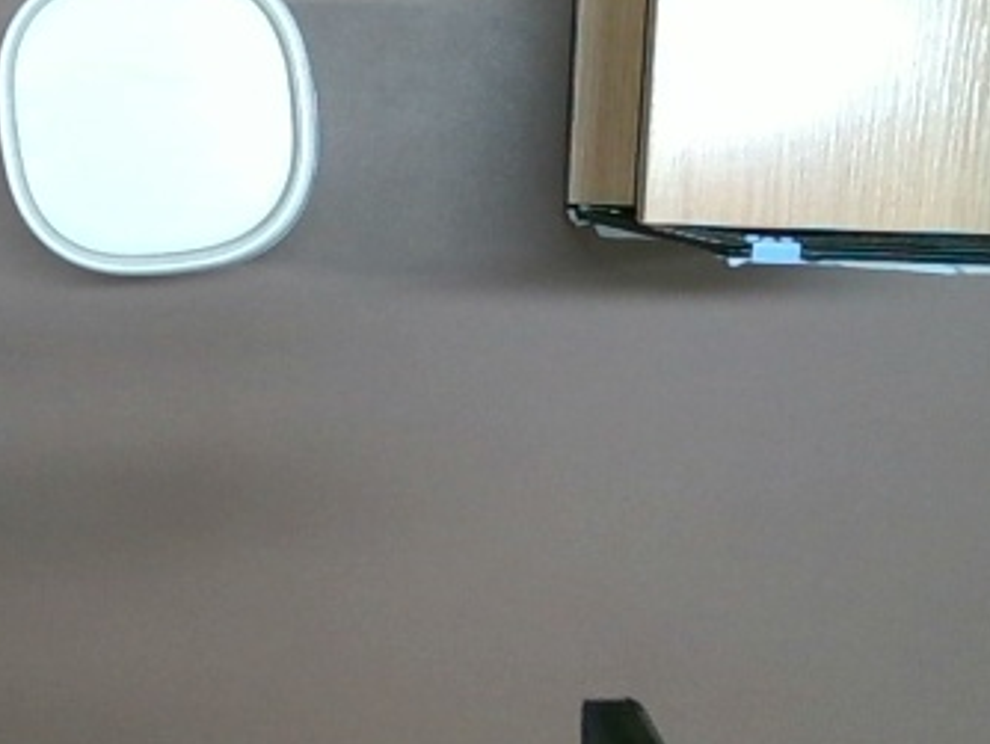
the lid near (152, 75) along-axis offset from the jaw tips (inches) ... 13
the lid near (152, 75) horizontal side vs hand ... left
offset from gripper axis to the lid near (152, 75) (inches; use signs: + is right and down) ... -3, -4
